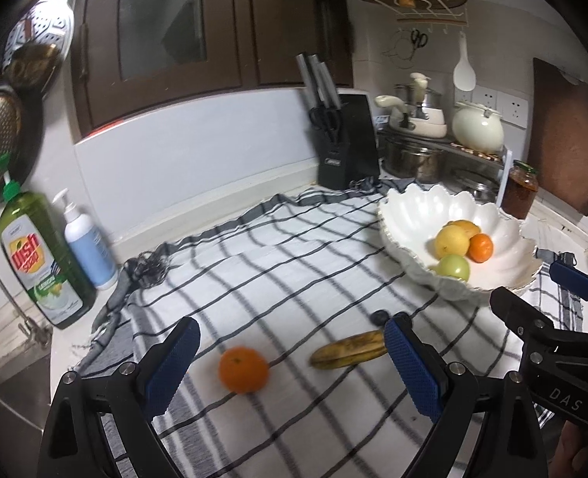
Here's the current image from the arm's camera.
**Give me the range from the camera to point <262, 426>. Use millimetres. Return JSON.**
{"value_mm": 162}

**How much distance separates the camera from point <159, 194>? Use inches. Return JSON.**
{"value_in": 15.7}

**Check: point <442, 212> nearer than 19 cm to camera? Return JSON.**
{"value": false}

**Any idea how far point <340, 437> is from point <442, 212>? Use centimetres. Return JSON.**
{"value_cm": 41.1}

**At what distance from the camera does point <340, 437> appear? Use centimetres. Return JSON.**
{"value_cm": 14.9}

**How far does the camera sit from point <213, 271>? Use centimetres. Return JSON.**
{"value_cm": 34.1}

